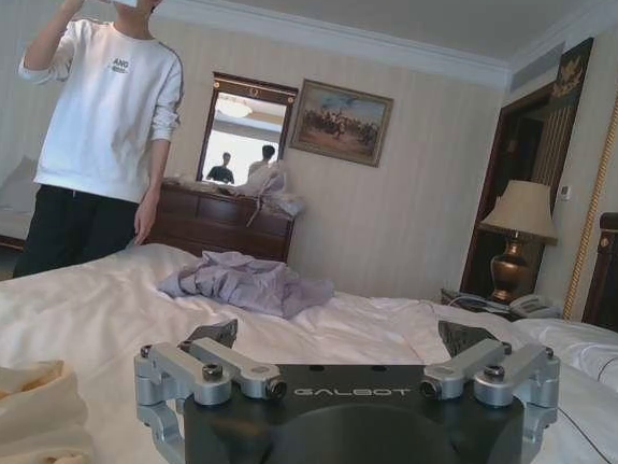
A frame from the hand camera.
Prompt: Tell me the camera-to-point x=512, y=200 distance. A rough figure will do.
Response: The estimated depth of point x=512, y=200 from the camera is 2.4 m.

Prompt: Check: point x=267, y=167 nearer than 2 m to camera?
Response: no

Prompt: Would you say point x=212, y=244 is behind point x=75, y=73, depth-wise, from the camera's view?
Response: yes

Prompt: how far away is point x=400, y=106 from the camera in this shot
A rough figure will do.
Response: Measured from the camera, point x=400, y=106 is 3.7 m away.

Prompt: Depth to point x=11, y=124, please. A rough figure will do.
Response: From where the picture was taken, point x=11, y=124 is about 3.7 m away.

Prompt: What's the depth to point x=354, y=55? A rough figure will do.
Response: The depth of point x=354, y=55 is 3.6 m.

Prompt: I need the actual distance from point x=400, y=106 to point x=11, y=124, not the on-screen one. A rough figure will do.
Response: The real-world distance between point x=400, y=106 and point x=11, y=124 is approximately 3.4 m.

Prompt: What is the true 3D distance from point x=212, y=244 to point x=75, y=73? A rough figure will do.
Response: distance from point x=212, y=244 to point x=75, y=73 is roughly 1.9 m

